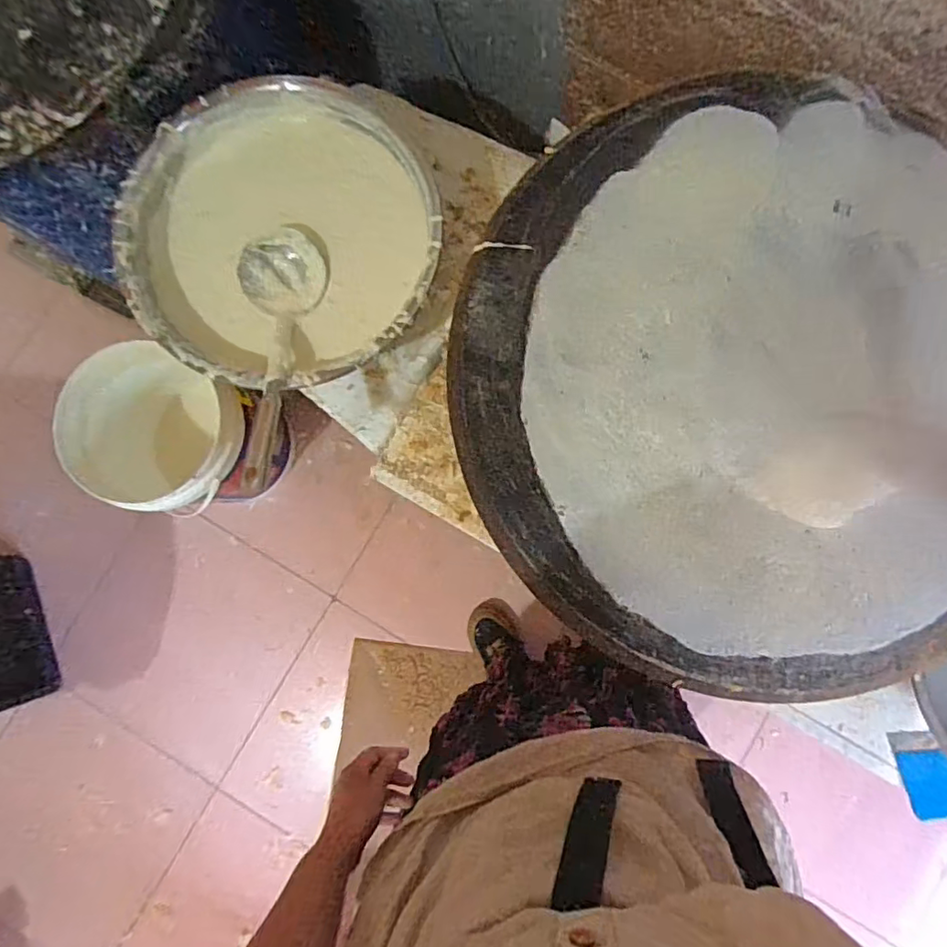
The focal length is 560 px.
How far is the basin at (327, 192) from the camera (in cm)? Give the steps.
Edge pixels: (113, 233), (442, 233)
Real size: about 42.8 cm
Apparent size = 442 - 113 = 329 px
Depth = focal length * real size / apparent size = 560 * 42.8 / 329 = 72.9 cm
